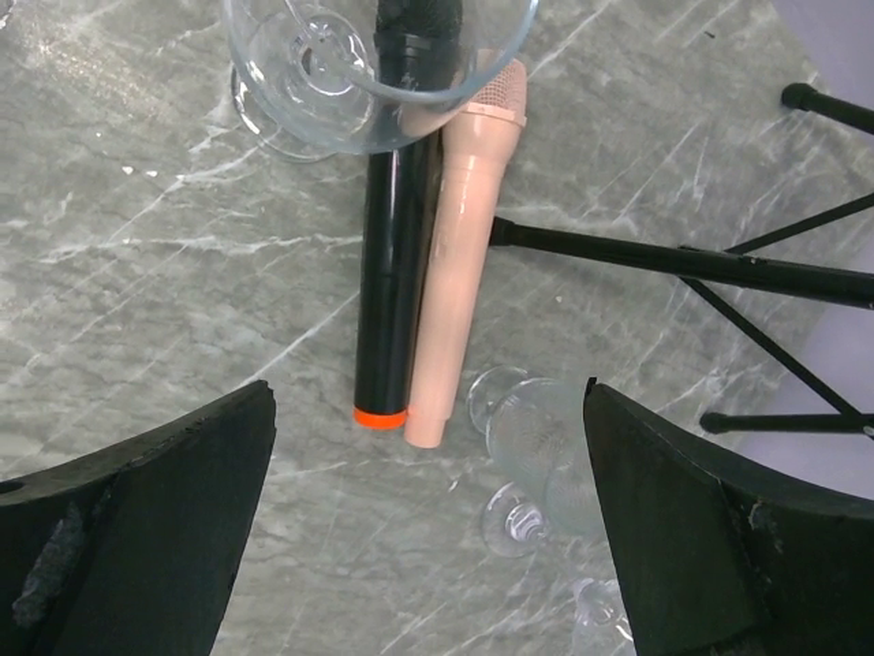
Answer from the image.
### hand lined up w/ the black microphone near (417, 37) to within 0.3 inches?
No

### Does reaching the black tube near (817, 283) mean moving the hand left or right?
Right

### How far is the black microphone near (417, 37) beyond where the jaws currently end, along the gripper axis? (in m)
Roughly 0.191 meters

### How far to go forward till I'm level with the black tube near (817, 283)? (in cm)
Roughly 7.9 centimeters

